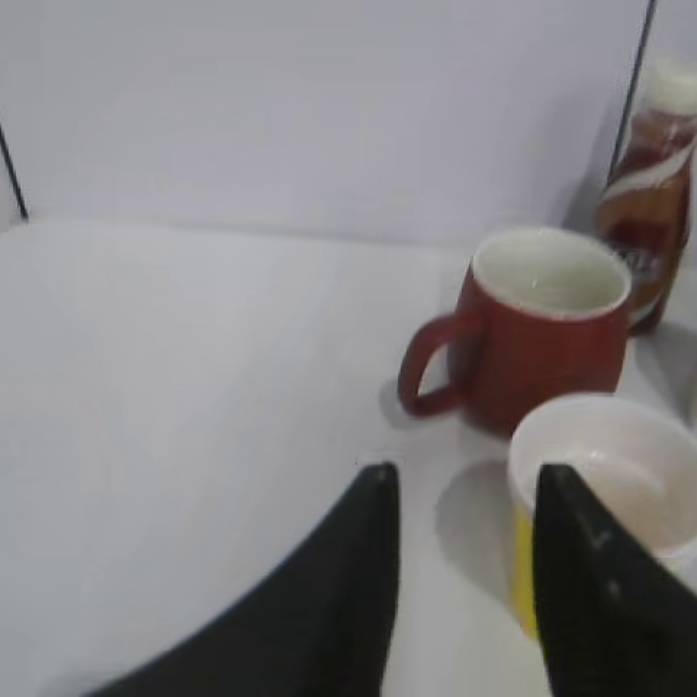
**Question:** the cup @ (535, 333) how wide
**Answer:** About 8.4 cm, judging by the image.

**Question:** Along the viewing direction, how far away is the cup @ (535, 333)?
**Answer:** I'd estimate 31.4 cm.

